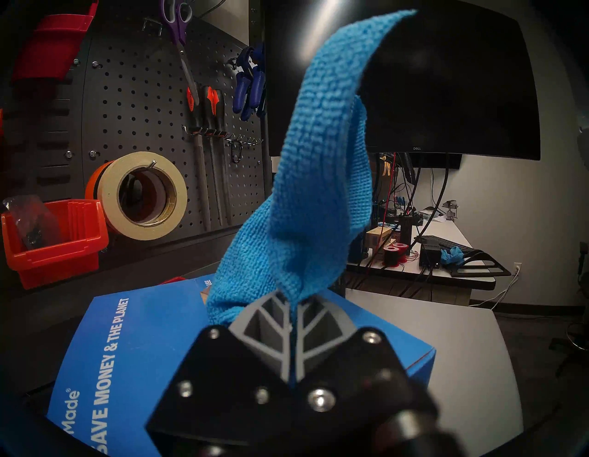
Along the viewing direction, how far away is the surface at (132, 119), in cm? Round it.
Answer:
35
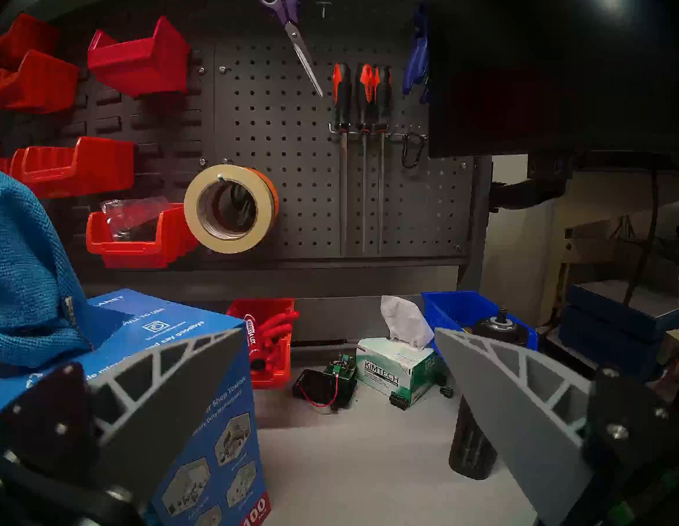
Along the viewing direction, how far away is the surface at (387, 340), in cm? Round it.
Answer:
52
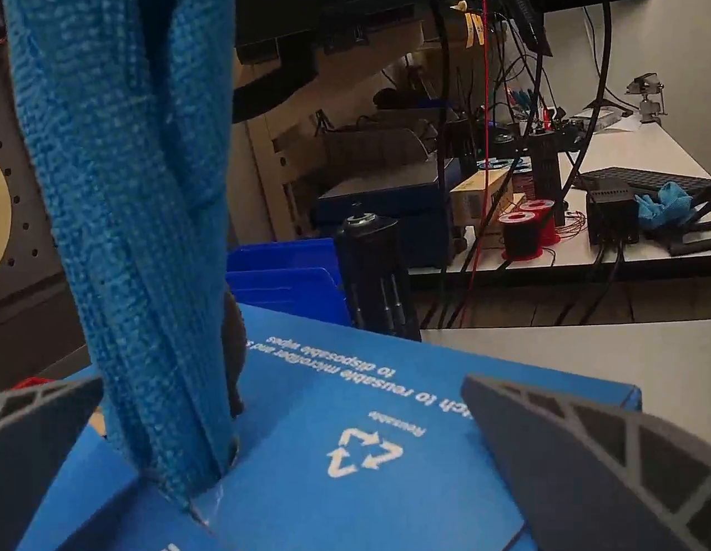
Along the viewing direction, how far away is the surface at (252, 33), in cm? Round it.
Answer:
45
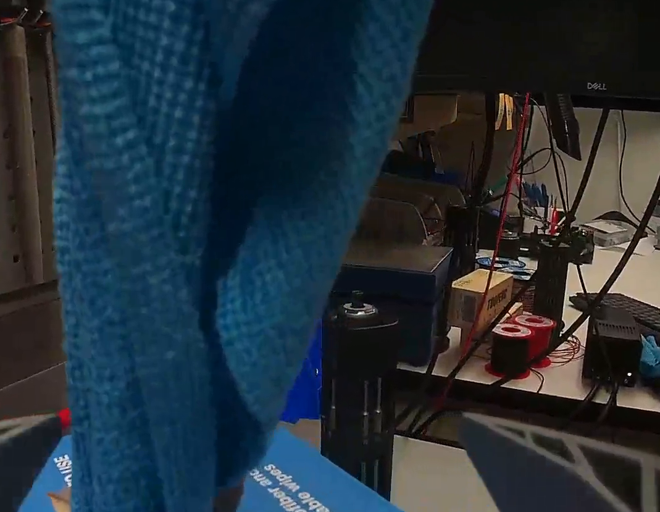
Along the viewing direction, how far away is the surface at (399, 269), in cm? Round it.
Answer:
89
